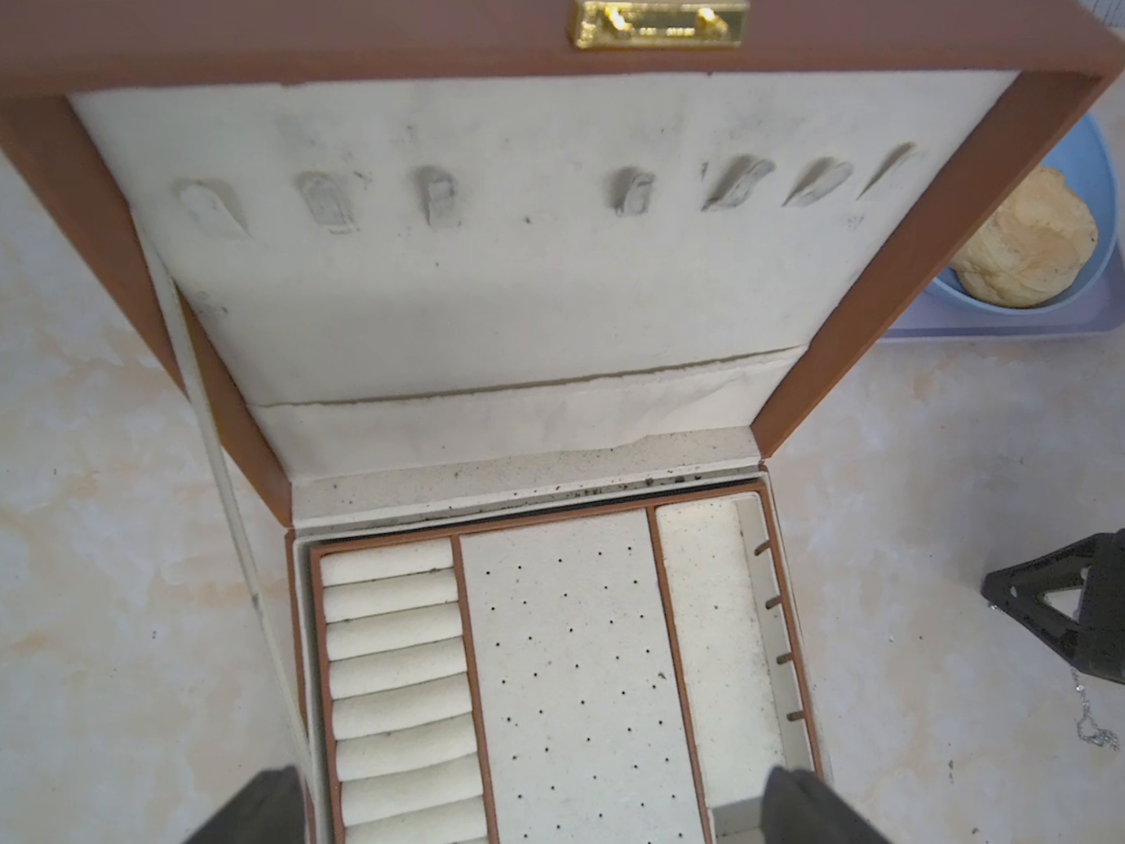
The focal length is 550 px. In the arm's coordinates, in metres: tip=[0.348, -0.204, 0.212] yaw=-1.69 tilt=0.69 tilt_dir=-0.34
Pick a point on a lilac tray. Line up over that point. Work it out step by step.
Lilac tray: pixel (936, 317)
Spot straight below the gripper: (460, 676)
Gap right in the image: about 0.313 m
Gap up in the image: about 0.198 m
Image right, in the arm's axes = (cos(yaw), sin(yaw)) = (cos(-1.69), sin(-1.69)) = (-0.119, -0.993)
Image up, in the arm's axes = (-sin(yaw), cos(yaw)) = (0.993, -0.119)
Move = gap right * image right + gap up * image up = 0.313 * (-0.119, -0.993) + 0.198 * (0.993, -0.119) = (0.159, -0.334) m
New position = tip + move = (0.348, -0.204) + (0.159, -0.334) = (0.507, -0.538) m
Distance to move = sqrt(0.159^2 + (-0.334)^2) = 0.370 m
Lined up already (within 0.02 m)? 0.370 >= 0.02, so no
